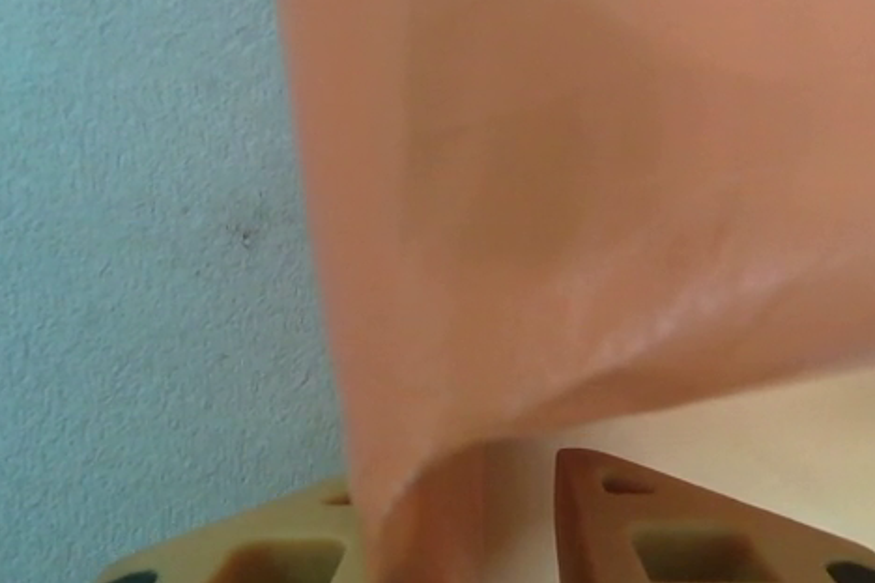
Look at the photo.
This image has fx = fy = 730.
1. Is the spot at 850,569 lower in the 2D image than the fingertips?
yes
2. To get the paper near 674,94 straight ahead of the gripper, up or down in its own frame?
up
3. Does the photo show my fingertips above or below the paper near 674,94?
below
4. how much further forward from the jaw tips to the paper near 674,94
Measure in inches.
1.6 in
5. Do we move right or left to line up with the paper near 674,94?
right
